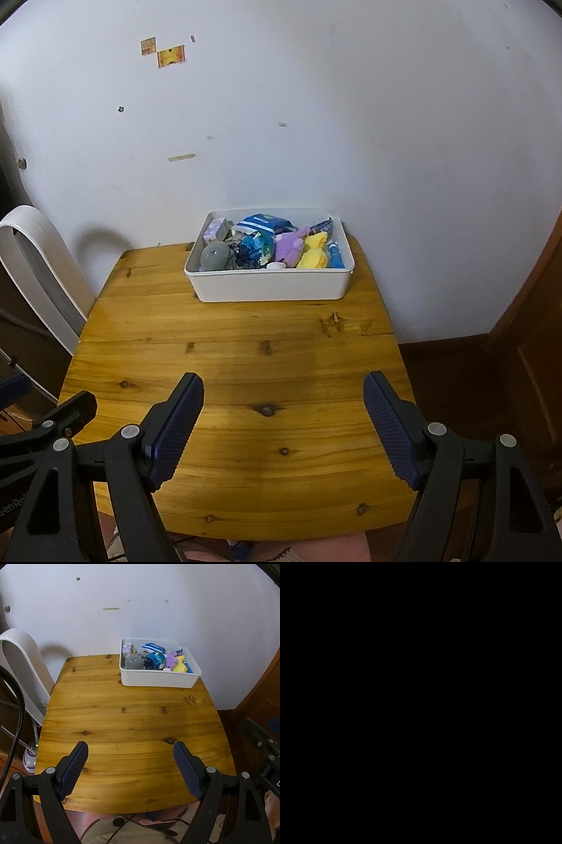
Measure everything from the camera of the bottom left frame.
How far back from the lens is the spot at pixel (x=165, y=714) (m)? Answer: 0.384
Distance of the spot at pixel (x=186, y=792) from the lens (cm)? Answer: 26.1
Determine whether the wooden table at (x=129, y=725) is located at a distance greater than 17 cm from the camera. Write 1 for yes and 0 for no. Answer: 1
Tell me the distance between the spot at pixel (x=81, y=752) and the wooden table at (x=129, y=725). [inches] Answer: 10.6
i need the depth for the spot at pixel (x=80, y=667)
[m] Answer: 0.478
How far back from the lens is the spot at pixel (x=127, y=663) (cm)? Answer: 39.5
